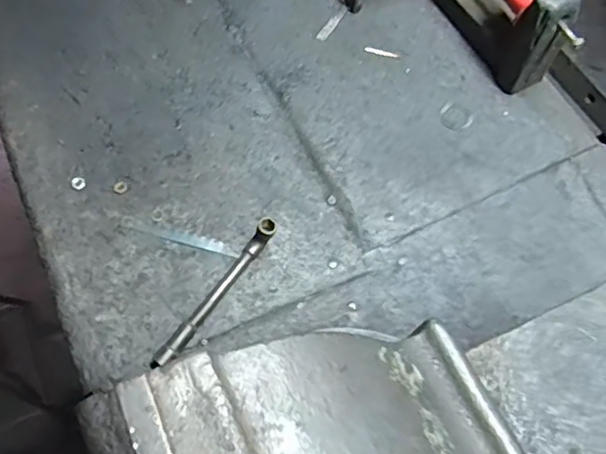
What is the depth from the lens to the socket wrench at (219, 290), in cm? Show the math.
Edges: (273, 221), (155, 368)
Real span across the view ≈ 17.1 cm
Span in the image = √((273 − 155)² + (368 − 221)²) = 189 px
Focal length ≈ 600 px
Depth = focal length × real span / span in the image = 600 × 17.1 / 189 = 54.3 cm
